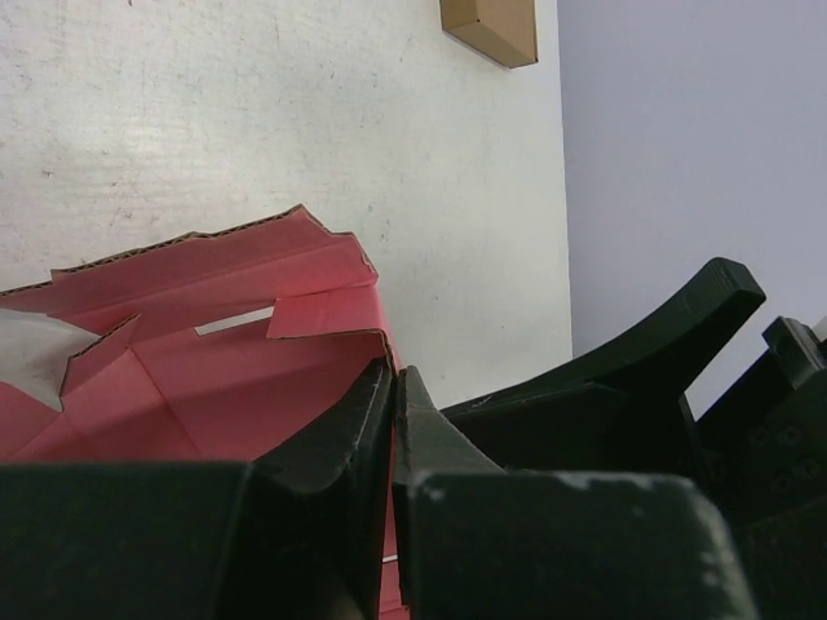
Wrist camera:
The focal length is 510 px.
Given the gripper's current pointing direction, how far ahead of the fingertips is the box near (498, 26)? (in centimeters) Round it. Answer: 30 cm
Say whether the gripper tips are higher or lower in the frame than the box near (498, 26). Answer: Lower
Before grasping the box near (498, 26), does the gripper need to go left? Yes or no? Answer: No
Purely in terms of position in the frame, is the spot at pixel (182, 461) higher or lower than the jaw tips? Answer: Lower
